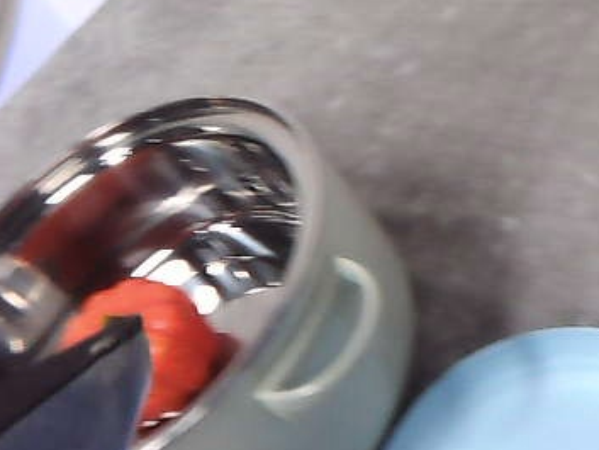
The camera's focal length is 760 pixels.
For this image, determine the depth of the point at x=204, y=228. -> 0.489 m.
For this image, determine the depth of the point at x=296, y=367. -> 0.330 m.
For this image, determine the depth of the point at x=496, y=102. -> 0.535 m.
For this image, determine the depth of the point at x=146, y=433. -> 0.365 m.
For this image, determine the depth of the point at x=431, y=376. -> 0.429 m.
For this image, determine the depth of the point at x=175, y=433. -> 0.321 m.
